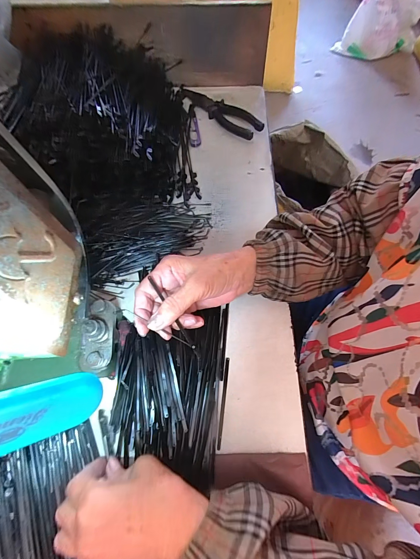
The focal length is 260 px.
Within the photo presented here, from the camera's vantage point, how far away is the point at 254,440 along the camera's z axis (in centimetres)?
27.7

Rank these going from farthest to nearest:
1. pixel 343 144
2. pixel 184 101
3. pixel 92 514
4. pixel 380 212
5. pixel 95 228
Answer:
pixel 343 144 → pixel 184 101 → pixel 95 228 → pixel 380 212 → pixel 92 514

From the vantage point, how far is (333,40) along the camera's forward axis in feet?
6.455

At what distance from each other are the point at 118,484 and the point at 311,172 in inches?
33.97

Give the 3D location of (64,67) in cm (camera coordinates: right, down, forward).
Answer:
(-21.7, -31.8, 44.1)

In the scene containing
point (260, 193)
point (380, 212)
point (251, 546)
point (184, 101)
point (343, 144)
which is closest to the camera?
point (251, 546)

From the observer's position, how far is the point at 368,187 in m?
0.299

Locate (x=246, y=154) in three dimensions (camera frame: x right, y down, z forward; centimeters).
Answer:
(6.4, -20.9, 46.0)

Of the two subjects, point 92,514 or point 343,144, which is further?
point 343,144

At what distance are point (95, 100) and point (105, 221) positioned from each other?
6.59 inches

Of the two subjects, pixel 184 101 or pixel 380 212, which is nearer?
pixel 380 212

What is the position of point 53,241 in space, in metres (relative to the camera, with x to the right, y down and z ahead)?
(-0.098, -0.023, 0.176)

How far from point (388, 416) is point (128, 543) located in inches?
9.46

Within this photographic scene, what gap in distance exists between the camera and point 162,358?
30.3 cm

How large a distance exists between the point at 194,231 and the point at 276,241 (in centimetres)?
13.9

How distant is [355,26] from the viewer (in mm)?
1877

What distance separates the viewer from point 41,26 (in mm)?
484

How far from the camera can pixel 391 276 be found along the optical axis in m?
0.240

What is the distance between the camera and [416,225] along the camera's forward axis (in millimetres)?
238

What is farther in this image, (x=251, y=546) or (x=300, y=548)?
(x=300, y=548)

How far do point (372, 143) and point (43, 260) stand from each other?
1901 millimetres

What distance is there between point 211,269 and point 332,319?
176 millimetres

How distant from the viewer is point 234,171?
1.467ft
